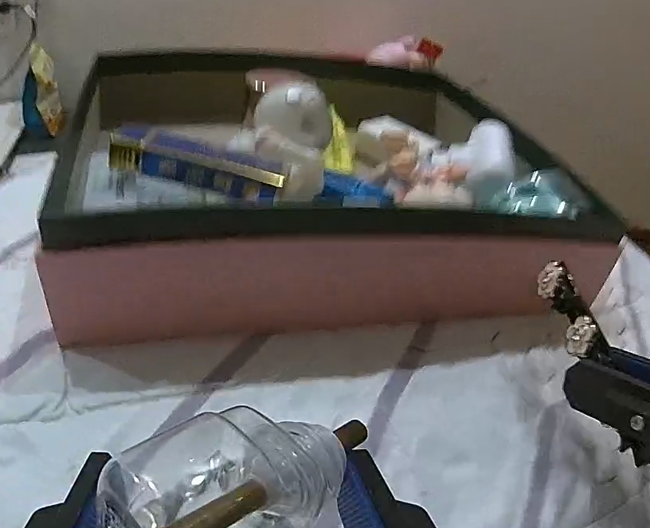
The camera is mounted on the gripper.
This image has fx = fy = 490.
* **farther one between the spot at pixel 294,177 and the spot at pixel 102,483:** the spot at pixel 294,177
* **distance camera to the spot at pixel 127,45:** 1097 mm
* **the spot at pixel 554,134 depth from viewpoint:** 1658 mm
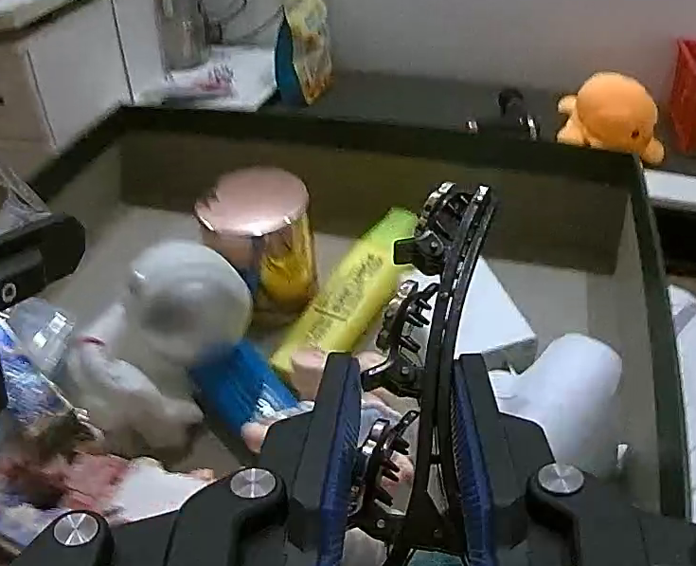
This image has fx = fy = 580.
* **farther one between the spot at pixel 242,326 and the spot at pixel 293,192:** the spot at pixel 293,192
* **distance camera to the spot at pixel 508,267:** 261 mm
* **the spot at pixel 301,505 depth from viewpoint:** 78 mm
